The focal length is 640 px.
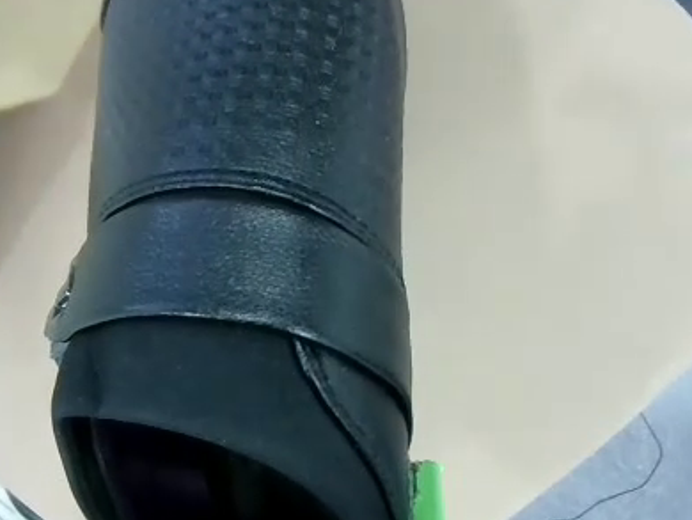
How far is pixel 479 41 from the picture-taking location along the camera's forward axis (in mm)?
324

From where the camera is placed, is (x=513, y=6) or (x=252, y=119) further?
(x=513, y=6)

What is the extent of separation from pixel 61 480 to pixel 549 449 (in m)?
0.383

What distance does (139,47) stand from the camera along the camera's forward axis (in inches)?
4.69

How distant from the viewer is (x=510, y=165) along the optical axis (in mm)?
342

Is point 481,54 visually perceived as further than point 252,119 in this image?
Yes

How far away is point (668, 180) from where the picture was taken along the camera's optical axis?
0.331m

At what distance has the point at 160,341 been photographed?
0.304 ft

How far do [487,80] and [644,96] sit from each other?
8.9cm

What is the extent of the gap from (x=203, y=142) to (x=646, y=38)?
0.293m

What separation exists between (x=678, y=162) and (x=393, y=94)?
26.3 cm

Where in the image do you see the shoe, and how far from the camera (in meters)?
(251,203), 0.104 meters

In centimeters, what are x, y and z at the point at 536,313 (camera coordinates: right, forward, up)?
(11.2, 36.7, -3.1)

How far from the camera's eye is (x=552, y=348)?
0.373 metres

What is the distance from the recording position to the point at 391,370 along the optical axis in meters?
0.110

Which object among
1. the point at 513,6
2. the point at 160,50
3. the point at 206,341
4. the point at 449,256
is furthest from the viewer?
the point at 449,256

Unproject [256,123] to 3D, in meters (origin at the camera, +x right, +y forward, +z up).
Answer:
(-0.015, 0.109, 0.024)

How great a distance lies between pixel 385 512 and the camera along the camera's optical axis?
0.100 m
